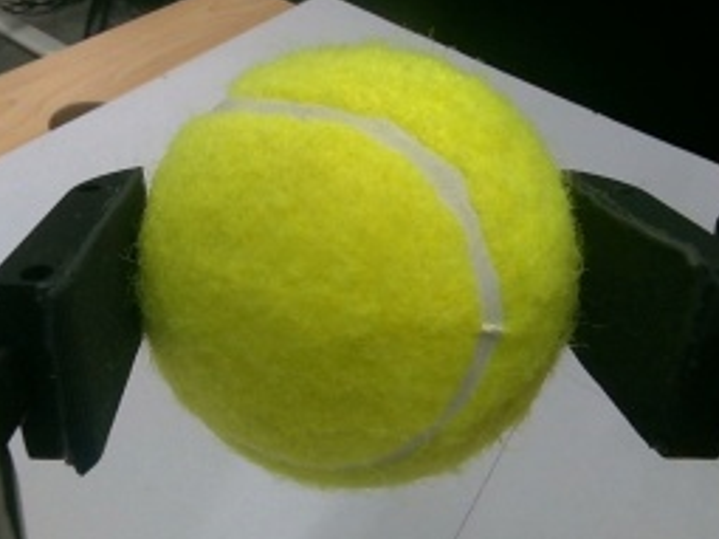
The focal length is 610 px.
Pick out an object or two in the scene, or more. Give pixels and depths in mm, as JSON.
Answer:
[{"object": "yellow ball", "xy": [359, 263], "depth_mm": 80}]

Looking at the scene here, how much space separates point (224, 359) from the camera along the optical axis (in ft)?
0.287

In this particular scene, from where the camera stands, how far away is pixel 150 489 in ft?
0.720

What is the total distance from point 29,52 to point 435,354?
6.075 ft

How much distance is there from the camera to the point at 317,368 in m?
0.083

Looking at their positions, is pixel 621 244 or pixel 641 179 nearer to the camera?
pixel 621 244

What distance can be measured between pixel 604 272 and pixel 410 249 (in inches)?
1.47

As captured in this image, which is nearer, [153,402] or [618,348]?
[618,348]

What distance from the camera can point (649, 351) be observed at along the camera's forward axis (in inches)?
3.56

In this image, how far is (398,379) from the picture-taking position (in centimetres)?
8.4

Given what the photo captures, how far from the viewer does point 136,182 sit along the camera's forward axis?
102mm

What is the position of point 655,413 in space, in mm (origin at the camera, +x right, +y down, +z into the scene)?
(42, 20, 90)

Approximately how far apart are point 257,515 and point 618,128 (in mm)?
388

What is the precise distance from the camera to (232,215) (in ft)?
0.274

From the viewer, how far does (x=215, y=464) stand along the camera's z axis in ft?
0.760

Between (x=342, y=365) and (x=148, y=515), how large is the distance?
0.167 m

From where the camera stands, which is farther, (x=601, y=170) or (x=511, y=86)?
(x=511, y=86)

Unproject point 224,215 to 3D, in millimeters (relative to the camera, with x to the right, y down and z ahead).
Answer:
(-19, -7, 84)
